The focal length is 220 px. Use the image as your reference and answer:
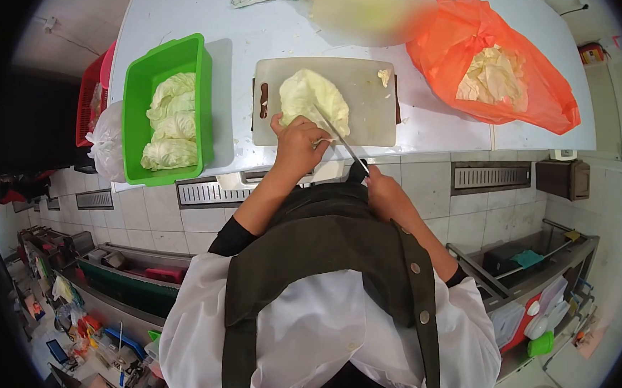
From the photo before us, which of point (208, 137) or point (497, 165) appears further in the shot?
point (497, 165)

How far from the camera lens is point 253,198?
1.192ft

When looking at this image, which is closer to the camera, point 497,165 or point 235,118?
point 235,118

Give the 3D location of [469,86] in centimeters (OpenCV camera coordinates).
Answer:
(30.5, -20.9, 30.6)

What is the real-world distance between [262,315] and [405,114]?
45.2cm

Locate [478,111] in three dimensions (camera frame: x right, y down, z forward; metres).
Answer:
(0.302, -0.149, 0.293)

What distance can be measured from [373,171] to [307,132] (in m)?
0.133

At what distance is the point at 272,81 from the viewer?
16.19 inches

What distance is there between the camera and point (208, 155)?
1.448ft

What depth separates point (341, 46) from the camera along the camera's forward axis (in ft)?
1.315

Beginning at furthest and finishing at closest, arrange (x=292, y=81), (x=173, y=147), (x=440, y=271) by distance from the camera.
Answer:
1. (x=173, y=147)
2. (x=292, y=81)
3. (x=440, y=271)

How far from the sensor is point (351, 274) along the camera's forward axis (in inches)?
8.34

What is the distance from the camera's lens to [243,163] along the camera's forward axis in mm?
463

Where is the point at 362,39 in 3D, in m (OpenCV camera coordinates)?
(0.110, -0.345, 0.394)

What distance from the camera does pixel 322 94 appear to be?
34.2 cm

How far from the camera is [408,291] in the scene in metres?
0.193

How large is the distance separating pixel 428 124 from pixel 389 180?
19.8 cm

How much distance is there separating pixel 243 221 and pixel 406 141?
1.210 ft

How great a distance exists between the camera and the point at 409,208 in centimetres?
32.8

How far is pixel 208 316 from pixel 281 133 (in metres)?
0.302

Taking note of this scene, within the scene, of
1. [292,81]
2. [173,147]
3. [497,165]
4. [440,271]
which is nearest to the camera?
[440,271]

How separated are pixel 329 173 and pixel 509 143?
1.692 ft

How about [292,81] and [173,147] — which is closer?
[292,81]
